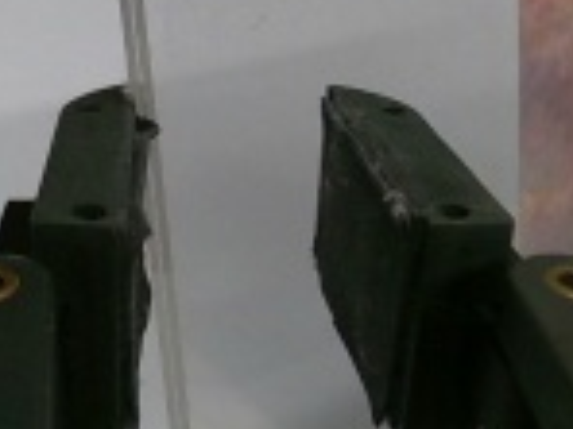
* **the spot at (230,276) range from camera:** 12.9 centimetres
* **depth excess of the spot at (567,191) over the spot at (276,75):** 4.6 centimetres
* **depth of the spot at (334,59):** 12.9 centimetres
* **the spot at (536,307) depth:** 7.6 centimetres
